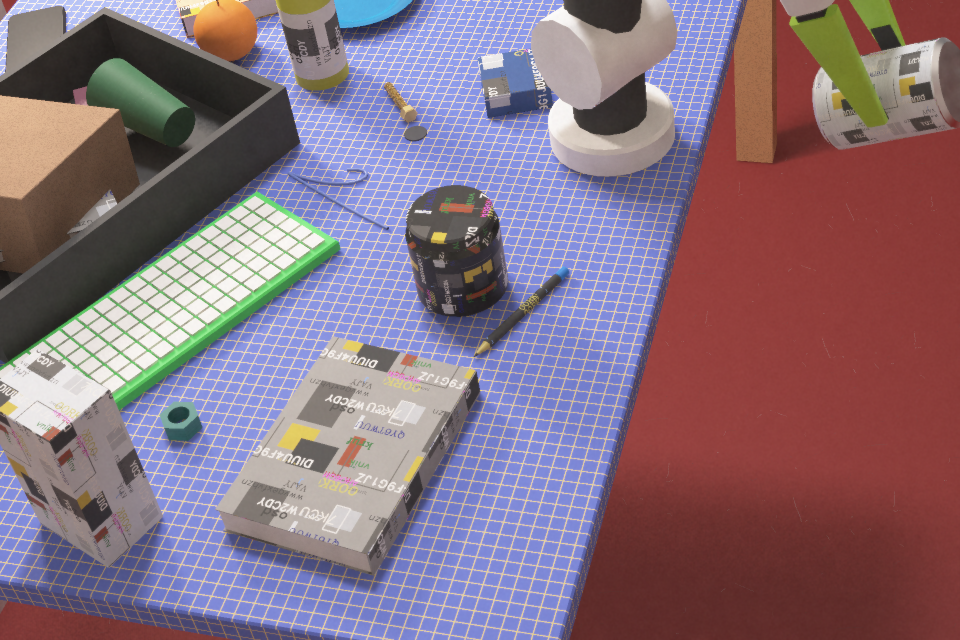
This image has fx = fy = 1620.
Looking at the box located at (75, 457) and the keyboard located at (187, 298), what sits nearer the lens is the box.
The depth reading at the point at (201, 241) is 1.6 m.
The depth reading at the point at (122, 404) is 1.5 m.
